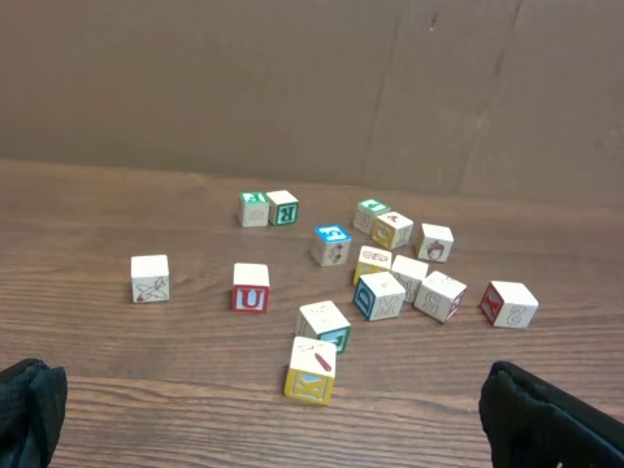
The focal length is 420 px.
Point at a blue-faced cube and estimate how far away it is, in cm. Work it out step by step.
Location: (323, 324)
Edges: (300, 312), (349, 333)
Span in the image = √((349 − 300)² + (333 − 312)²) = 53 px
True span ≈ 3.9 cm
Depth = focal length × true span / span in the image = 420 × 3.9 / 53 = 30.9 cm
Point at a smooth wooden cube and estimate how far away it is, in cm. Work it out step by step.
Location: (148, 265)
Edges: (150, 256), (150, 302)
Span in the image = 302 − 256 = 46 px
True span ≈ 3.8 cm
Depth = focal length × true span / span in the image = 420 × 3.8 / 46 = 34.7 cm
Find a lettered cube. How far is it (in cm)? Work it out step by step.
Location: (311, 376)
Edges: (306, 400), (317, 341)
Span in the image = √((317 − 306)² + (400 − 341)²) = 60 px
True span ≈ 3.9 cm
Depth = focal length × true span / span in the image = 420 × 3.9 / 60 = 27.3 cm
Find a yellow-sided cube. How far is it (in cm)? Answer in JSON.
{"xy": [375, 258], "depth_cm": 39.4}
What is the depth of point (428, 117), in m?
0.575
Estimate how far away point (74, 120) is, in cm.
59.2
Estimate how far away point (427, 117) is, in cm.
57.5
